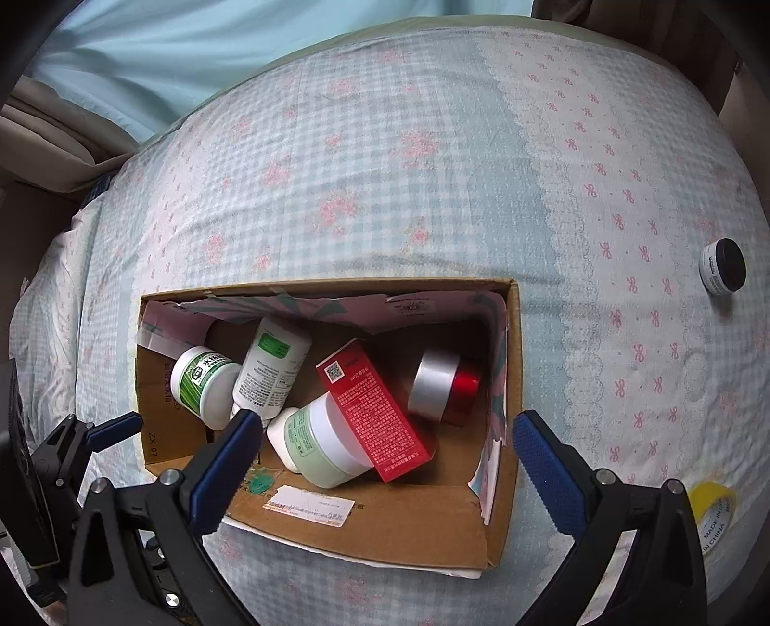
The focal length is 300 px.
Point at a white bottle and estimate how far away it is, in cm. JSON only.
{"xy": [272, 371], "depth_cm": 22.9}
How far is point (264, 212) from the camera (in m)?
0.293
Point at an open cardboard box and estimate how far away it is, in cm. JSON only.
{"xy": [409, 520], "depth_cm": 17.2}
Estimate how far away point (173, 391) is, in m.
0.226
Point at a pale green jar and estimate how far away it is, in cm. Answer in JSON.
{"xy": [320, 446], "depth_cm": 18.9}
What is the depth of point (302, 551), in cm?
24.4
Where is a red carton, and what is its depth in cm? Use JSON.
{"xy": [378, 414], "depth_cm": 20.0}
